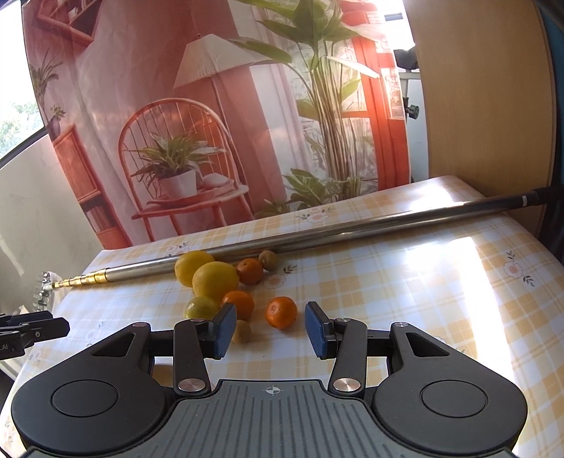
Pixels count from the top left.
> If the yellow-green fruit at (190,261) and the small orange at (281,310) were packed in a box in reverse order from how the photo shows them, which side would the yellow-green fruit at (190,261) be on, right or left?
Right
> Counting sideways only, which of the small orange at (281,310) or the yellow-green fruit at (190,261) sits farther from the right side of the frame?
The yellow-green fruit
